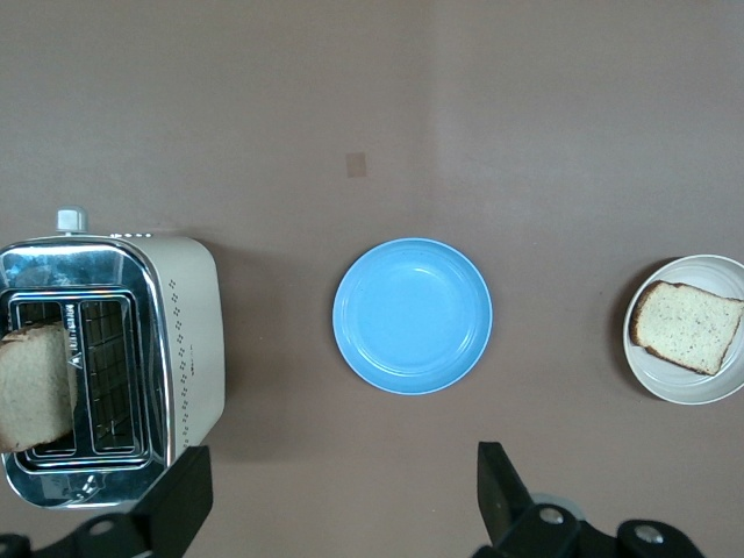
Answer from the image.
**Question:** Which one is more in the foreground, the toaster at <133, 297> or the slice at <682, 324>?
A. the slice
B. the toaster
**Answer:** B. the toaster

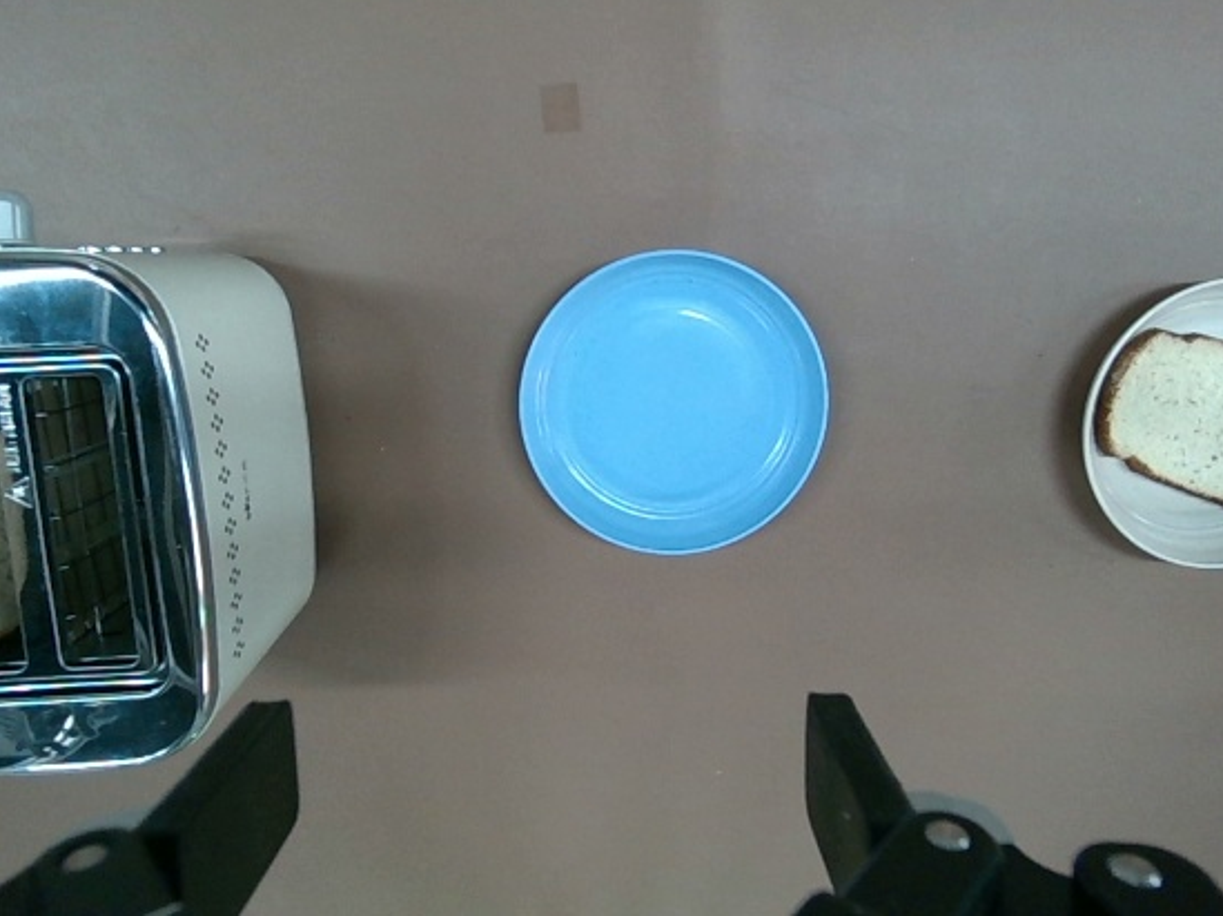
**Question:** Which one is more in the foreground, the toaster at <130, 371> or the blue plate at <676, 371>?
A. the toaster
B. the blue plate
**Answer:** A. the toaster

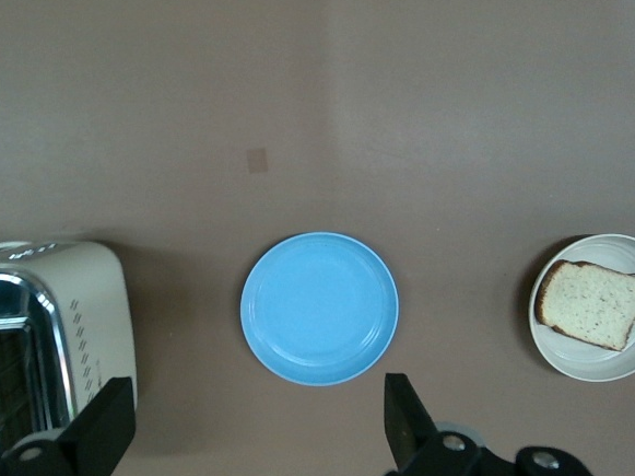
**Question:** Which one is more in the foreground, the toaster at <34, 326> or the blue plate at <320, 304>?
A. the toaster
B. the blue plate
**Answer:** A. the toaster

